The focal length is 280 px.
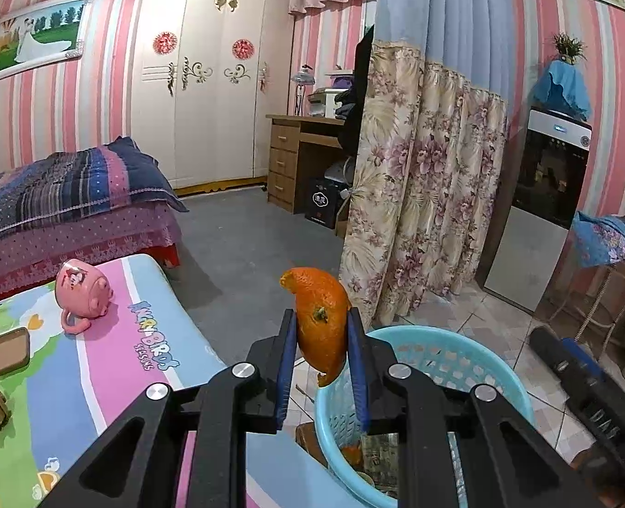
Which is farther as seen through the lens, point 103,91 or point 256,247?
point 103,91

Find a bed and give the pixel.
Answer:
(54, 204)

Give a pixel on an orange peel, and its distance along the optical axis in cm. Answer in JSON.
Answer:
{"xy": [321, 318], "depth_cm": 10.5}

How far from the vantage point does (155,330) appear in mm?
321

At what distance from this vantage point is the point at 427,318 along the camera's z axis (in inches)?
45.22

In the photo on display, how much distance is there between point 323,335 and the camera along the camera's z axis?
0.337 ft

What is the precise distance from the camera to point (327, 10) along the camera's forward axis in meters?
1.958

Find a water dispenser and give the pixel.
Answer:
(545, 204)

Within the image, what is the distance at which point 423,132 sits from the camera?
0.712m

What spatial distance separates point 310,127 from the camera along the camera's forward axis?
1.907 metres

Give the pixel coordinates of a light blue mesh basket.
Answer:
[453,360]

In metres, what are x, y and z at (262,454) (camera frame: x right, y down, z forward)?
(-0.046, 0.180, 0.205)

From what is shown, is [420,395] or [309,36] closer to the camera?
[420,395]

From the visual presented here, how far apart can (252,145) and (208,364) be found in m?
2.681

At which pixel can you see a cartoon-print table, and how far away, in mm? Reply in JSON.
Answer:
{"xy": [136, 369], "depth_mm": 261}

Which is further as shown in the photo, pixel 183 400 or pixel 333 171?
pixel 333 171

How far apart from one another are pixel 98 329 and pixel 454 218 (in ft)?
3.874

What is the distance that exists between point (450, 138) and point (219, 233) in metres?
1.454

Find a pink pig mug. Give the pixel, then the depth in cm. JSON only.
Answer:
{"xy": [81, 288], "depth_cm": 28.5}

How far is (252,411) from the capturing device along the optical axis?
0.064m

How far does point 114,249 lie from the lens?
0.917 m

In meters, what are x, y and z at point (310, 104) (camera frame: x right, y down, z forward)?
(-0.023, -1.297, 2.220)

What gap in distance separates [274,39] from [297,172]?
1603 millimetres
